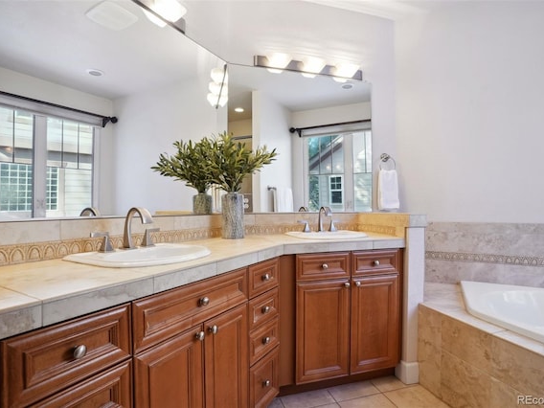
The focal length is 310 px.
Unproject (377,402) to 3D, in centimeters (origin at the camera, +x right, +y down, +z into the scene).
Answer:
(60, 113, 174)

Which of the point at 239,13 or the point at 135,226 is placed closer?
the point at 135,226

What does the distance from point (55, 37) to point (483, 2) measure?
2800 millimetres

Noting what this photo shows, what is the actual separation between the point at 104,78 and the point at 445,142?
7.66ft

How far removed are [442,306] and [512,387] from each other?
557 mm

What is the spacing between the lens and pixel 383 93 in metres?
2.53

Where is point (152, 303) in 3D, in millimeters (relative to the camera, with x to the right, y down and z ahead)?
(-361, 300, 933)

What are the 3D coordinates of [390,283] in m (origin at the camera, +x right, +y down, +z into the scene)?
(0.73, 0.49, 1.90)

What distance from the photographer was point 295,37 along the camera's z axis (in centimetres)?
248

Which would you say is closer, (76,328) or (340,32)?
(76,328)

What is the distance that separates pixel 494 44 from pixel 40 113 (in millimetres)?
2902

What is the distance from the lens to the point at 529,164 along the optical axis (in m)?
2.16

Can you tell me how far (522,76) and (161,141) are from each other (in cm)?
252

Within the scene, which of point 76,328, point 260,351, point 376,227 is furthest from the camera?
point 376,227

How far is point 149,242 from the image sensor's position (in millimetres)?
1464

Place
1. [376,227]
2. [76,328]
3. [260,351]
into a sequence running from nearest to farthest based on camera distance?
[76,328], [260,351], [376,227]

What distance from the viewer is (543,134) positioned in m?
2.14

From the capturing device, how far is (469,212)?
7.58 feet

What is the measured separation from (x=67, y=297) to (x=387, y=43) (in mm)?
2813

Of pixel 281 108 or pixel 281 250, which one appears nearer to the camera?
pixel 281 250

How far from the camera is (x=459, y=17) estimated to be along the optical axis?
2.37 m

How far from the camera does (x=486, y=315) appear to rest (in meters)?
1.61

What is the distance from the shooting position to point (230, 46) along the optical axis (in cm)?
235
